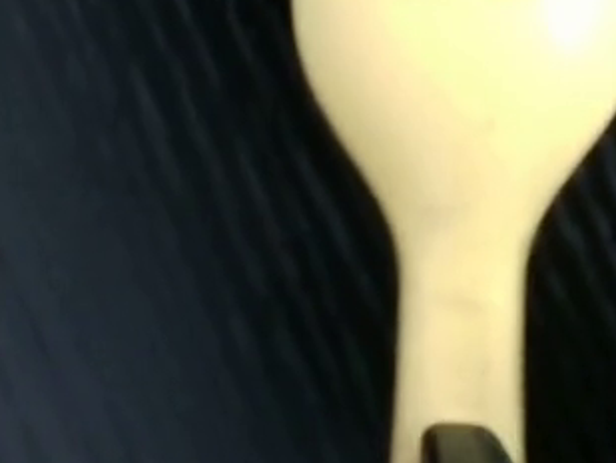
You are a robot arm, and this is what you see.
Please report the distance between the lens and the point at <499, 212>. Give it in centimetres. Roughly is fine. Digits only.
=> 13
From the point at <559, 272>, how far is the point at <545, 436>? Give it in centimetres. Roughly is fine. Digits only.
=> 2
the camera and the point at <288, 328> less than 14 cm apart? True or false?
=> false
